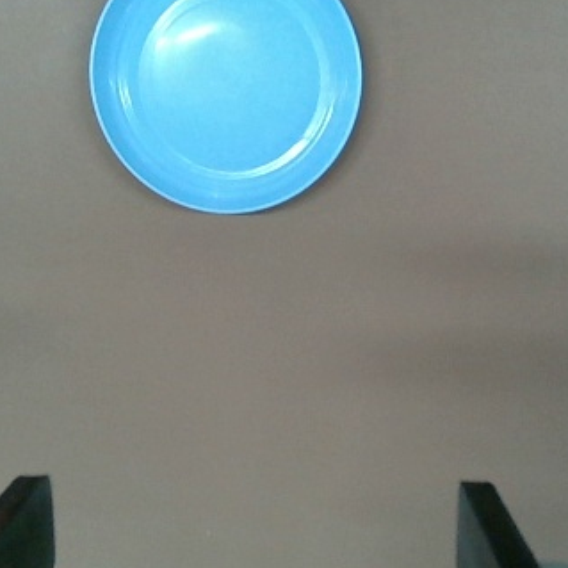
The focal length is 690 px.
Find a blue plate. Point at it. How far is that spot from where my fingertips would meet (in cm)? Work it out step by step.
Where the fingertips would meet: at (261, 497), depth ≈ 16.4 cm
Blue plate: at (225, 61), depth ≈ 52.1 cm
Forward = object depth − fingertip depth = 52.1 − 16.4 = 35.7 cm
Right of the fingertips ≈ -5.1 cm
Down from the fingertips ≈ -20.0 cm
Distance = √(forward² + right² + down²) = √(35.7² + (-5.1)² + (-20.0)²) = 41.2 cm
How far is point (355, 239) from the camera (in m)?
0.558
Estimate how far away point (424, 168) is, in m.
0.547
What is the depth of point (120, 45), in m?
0.509
